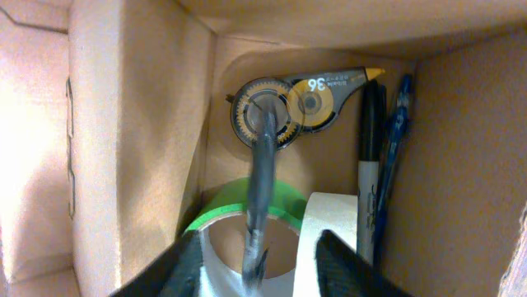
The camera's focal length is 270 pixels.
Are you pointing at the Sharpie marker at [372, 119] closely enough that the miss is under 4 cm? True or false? false
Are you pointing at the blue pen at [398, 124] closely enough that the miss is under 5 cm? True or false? false
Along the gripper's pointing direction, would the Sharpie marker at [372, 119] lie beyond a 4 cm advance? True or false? true
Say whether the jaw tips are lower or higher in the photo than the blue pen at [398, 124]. lower
